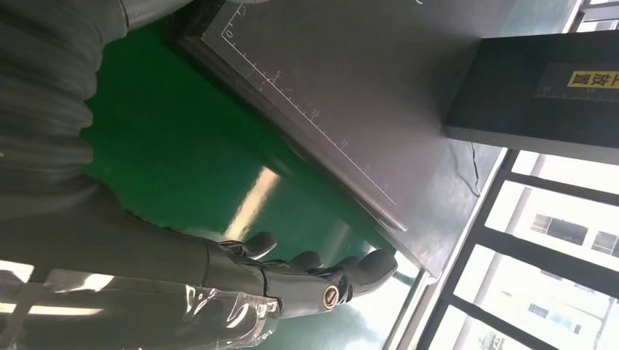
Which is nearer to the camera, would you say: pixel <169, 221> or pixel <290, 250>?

pixel <169, 221>

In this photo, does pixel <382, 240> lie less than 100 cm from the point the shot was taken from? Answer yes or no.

Yes.

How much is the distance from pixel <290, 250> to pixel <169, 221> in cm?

14.4

